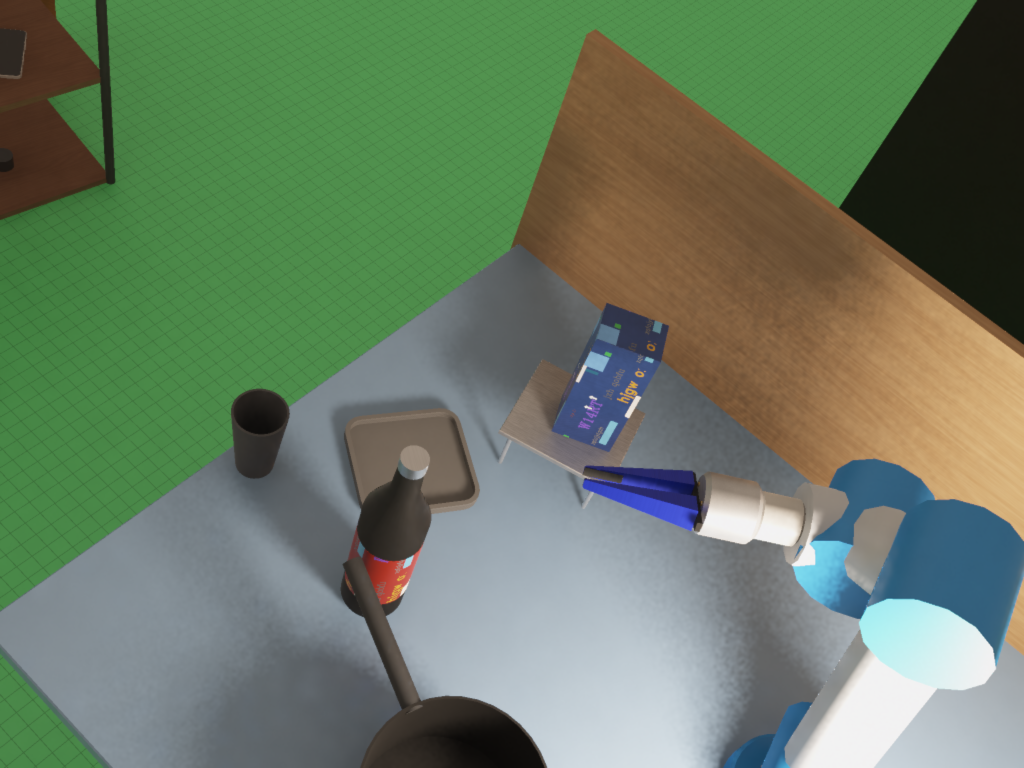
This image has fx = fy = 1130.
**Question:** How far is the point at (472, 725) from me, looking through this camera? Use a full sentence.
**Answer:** The camera's distance to the point at (472, 725) comes out to 1.24 m.

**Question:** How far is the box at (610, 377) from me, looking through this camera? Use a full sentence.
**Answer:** The camera's distance to the box at (610, 377) comes out to 1.35 m.

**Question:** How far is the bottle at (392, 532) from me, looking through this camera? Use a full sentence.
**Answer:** The camera's distance to the bottle at (392, 532) comes out to 1.19 m.

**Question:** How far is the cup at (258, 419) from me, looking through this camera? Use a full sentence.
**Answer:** The camera's distance to the cup at (258, 419) comes out to 1.39 m.

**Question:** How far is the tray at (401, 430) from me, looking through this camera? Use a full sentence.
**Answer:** The camera's distance to the tray at (401, 430) comes out to 1.50 m.

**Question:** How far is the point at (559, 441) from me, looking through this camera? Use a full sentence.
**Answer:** The camera's distance to the point at (559, 441) comes out to 1.46 m.

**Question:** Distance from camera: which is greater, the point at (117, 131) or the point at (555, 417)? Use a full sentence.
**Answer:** Between the point at (117, 131) and the point at (555, 417), the greater distance from the camera belongs to the point at (117, 131).

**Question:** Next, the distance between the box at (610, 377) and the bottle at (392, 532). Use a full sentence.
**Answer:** distance from the box at (610, 377) to the bottle at (392, 532) is roughly 0.34 m

